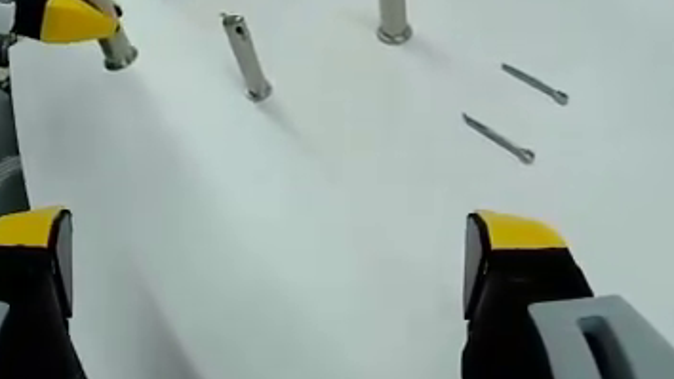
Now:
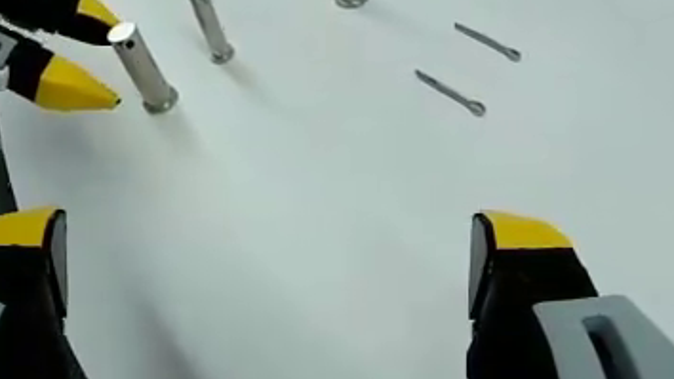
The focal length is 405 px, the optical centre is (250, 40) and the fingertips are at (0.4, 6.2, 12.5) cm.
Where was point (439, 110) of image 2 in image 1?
[486, 156]
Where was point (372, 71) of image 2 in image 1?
[414, 112]
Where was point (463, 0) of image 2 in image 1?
[509, 38]
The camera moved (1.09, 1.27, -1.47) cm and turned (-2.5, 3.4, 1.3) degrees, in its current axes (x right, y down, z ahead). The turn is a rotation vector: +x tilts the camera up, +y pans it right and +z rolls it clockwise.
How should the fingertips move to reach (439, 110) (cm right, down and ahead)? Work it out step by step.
Match in image 1: (486, 156)
Lens distortion: too large to triangulate
Depth by eye ≈ 21.2 cm
Right of the camera ≈ 10.9 cm
Down from the camera ≈ 4.0 cm
Offset = (right, down, depth) - fingertips = (10.9, 4.0, 21.2) - (0.4, 6.2, 12.5) = (10.5, -2.2, 8.7) cm
Between the fingers? no
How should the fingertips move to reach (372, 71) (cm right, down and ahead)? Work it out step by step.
Match in image 1: (414, 112)
Lens distortion: too large to triangulate
Depth by eye ≈ 25.0 cm
Right of the camera ≈ 7.8 cm
Down from the camera ≈ 2.0 cm
Offset = (right, down, depth) - fingertips = (7.8, 2.0, 25.0) - (0.4, 6.2, 12.5) = (7.4, -4.2, 12.5) cm
Between the fingers? no
